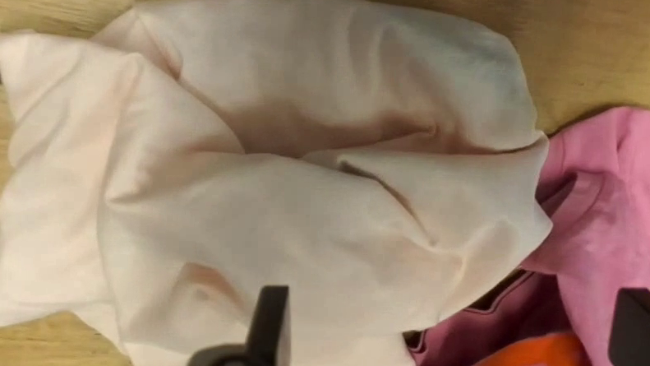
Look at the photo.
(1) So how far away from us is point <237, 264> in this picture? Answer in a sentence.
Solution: In this image, the depth of point <237, 264> is roughly 25.3 cm.
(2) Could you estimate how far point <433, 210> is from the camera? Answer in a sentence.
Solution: Measured from the camera, point <433, 210> is 26.8 cm away.
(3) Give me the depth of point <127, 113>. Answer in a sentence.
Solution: In this image, the depth of point <127, 113> is roughly 25.4 cm.
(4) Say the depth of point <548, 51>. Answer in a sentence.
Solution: Point <548, 51> is at a depth of 31.6 cm.
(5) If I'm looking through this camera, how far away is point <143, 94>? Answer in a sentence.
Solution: Point <143, 94> has a depth from the camera of 25.3 cm.
